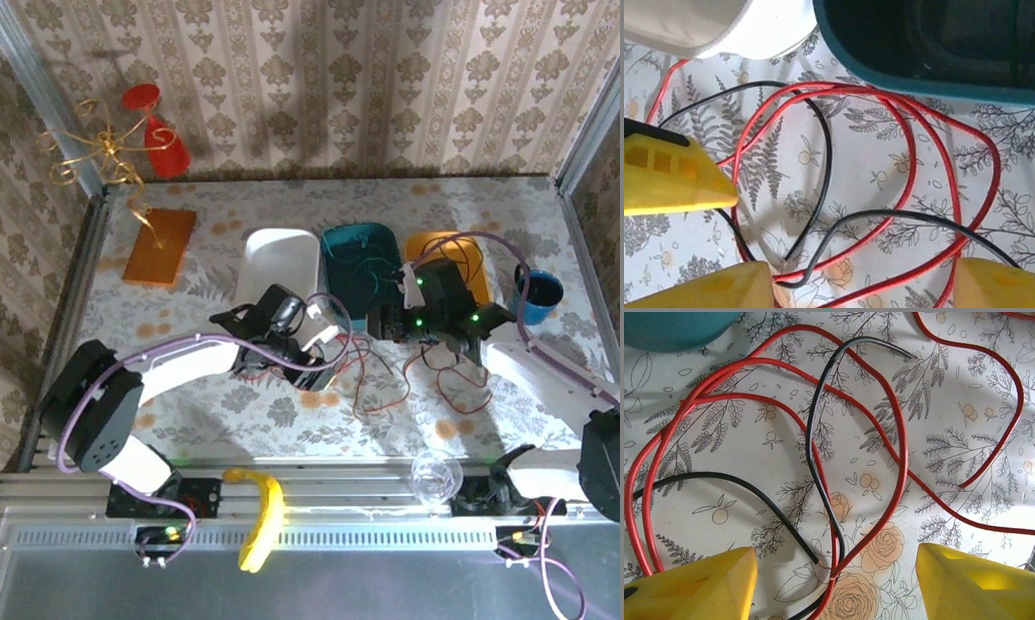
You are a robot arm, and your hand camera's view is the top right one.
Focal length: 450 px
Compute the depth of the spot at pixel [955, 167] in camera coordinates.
Around 21.3 cm

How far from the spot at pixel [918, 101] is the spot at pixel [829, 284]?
Around 11.1 cm

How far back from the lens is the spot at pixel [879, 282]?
Around 23.6 cm

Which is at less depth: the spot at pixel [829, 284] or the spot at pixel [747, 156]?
The spot at pixel [829, 284]

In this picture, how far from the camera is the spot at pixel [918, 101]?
Around 22.5 cm

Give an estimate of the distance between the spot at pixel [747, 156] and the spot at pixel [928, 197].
Around 12.5 cm

